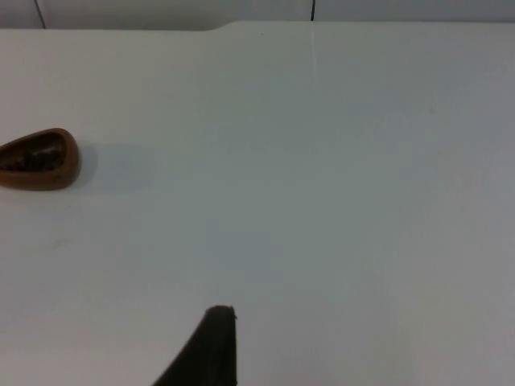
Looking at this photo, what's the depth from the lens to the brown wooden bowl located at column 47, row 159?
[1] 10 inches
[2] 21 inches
2
